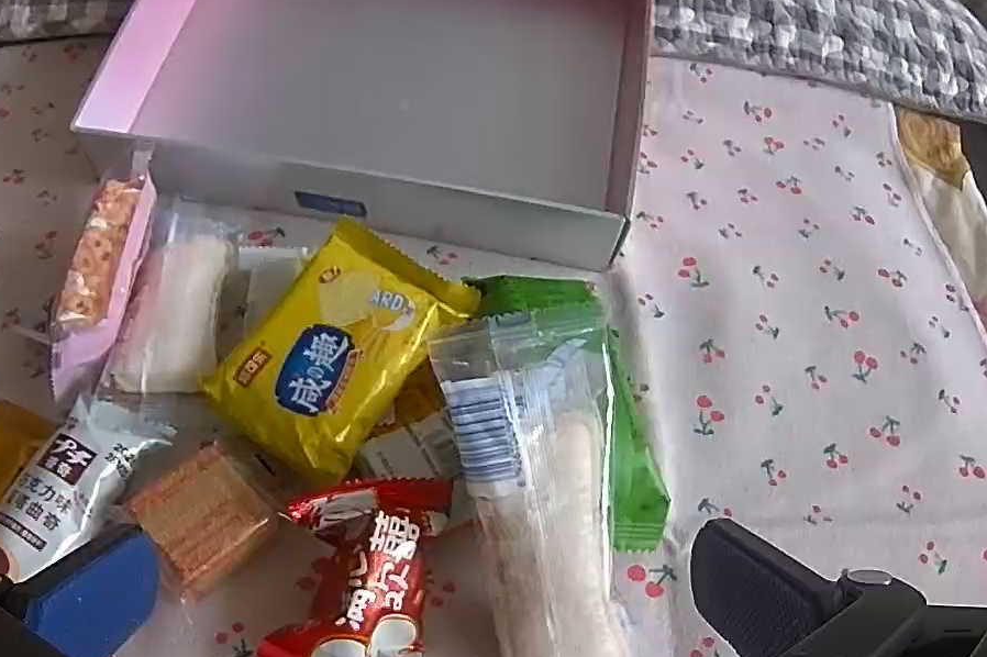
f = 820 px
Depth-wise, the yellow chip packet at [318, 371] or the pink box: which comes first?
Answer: the yellow chip packet
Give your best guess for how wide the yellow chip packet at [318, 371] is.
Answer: 5.4 cm
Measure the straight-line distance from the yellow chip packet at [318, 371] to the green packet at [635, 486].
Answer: 11.2 cm
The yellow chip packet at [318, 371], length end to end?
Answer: 8.8 cm
